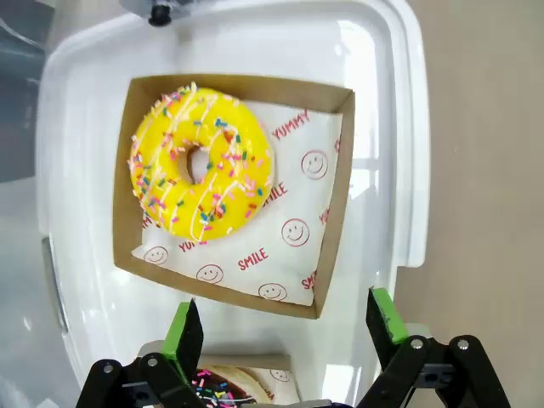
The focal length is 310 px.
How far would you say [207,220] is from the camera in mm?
171

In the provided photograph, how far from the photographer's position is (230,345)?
0.216 meters

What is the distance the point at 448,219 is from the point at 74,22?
369 mm

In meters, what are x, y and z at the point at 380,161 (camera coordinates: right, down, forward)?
(0.065, -0.028, 0.176)

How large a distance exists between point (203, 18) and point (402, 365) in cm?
22.1

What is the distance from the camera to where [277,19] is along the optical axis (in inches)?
6.81

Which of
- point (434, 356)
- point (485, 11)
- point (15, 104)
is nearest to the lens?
point (434, 356)

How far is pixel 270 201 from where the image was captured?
7.69 inches

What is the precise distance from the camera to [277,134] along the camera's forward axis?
7.41 inches

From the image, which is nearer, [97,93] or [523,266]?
[523,266]

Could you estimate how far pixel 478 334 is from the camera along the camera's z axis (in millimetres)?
183

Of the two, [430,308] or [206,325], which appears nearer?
[430,308]

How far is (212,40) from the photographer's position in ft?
0.618

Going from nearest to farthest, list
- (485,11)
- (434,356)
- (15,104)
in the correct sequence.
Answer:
(434,356) < (485,11) < (15,104)

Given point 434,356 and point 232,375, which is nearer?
point 434,356

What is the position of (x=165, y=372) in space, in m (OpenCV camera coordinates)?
(-0.034, 0.053, 0.086)

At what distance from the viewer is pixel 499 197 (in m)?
0.169

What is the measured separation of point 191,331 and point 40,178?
21.6 cm

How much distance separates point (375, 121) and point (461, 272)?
0.119 m

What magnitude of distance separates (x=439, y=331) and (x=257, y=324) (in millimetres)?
135

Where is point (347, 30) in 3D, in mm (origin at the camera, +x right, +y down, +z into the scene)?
(48, -112, 167)

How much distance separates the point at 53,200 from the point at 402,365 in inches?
11.37

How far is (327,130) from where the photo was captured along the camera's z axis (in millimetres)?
182
